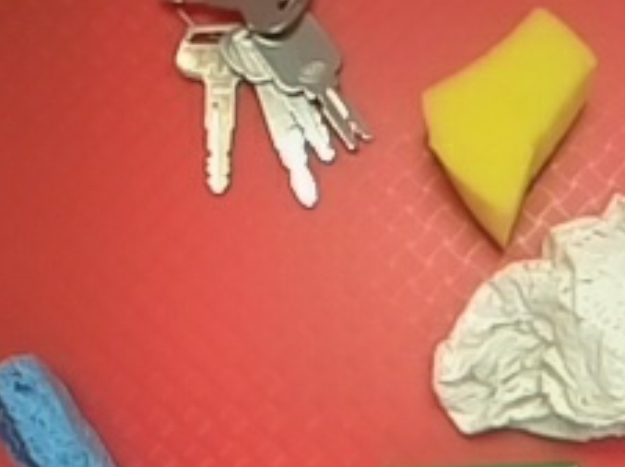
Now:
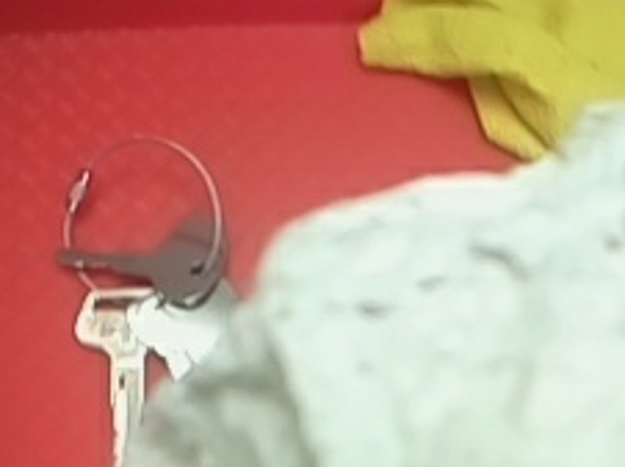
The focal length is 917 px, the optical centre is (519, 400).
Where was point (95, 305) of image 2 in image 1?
[192, 38]
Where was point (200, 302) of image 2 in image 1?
[285, 33]
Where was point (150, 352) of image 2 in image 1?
[242, 80]
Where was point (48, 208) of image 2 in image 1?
out of view
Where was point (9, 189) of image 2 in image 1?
out of view
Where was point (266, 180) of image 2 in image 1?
out of view
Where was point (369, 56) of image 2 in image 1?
out of view
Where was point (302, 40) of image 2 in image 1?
out of view
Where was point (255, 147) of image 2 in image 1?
out of view
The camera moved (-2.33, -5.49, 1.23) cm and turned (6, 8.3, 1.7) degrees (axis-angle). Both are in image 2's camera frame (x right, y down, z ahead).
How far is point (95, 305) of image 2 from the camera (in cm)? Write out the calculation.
In image 1: (192, 38)
Lens distortion: too large to triangulate
Estimated depth ≈ 27.4 cm
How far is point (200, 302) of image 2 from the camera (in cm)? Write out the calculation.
In image 1: (285, 33)
Lens distortion: small
With the camera's turn undone = (285, 33) rotated by (-6, -8.3, -1.7) degrees = (139, 135)
Parallax in y = 135 - 302 = -167 px
Pixels from centre = 135 - 400 = -265 px
Depth = (focal length × move down - pixels from centre × move ahead) / parallax = (917 × (-5.49) - (-265) × 1.23) / (-167) = (-5034.33 - (-325.95)) / (-167) = -4708.38 / (-167) = 28.2 cm
